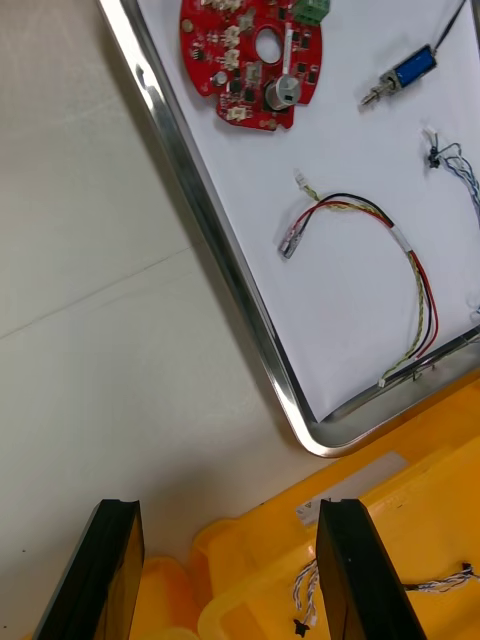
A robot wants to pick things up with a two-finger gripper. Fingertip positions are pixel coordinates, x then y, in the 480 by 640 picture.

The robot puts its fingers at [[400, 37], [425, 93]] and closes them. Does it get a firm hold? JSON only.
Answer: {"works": true}

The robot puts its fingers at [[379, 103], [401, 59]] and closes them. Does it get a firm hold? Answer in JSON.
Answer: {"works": false, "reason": "finger_hits_object"}

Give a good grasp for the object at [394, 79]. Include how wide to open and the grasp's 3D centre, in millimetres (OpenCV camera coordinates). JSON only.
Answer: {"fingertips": [[383, 51], [405, 106]], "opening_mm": 36, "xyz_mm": [107, -158, 256]}

